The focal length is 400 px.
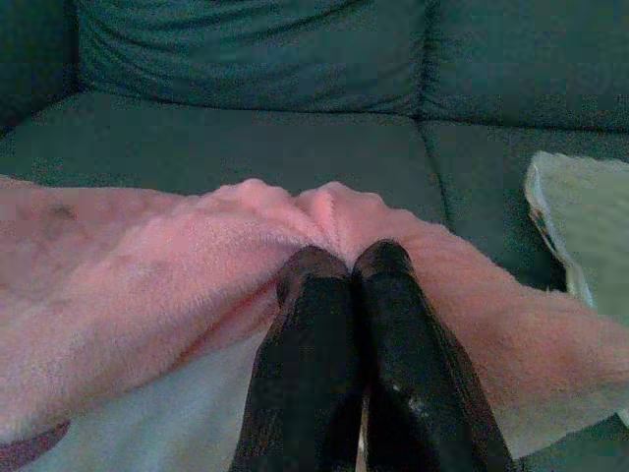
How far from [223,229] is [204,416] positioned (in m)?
0.04

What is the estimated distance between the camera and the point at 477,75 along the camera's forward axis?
507 mm

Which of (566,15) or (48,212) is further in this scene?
(566,15)

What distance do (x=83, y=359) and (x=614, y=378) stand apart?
0.10 m

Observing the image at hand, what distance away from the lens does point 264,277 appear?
98 mm

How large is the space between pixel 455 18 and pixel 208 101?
33.0cm

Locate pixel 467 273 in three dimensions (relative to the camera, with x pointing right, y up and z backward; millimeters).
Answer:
(42, -12, -109)

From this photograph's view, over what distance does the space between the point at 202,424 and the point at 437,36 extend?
1.771 ft

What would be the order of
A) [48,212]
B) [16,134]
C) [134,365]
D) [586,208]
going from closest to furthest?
[134,365]
[48,212]
[586,208]
[16,134]

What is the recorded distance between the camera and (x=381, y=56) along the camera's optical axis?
1.646 feet

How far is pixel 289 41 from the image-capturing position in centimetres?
47.9

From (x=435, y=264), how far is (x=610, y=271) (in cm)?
22.5

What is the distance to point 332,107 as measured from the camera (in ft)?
1.72

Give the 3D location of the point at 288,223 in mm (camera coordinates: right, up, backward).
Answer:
(-7, 2, -104)

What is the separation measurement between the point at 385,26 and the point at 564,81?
234mm

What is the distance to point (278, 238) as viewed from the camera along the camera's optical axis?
100mm

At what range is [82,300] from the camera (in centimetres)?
9.3

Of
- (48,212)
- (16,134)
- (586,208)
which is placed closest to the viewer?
(48,212)

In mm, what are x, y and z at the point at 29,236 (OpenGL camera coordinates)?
(-110, -2, -150)

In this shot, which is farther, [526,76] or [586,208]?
[526,76]

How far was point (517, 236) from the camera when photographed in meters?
0.36

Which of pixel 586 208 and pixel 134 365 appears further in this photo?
pixel 586 208

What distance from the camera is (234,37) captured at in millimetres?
473
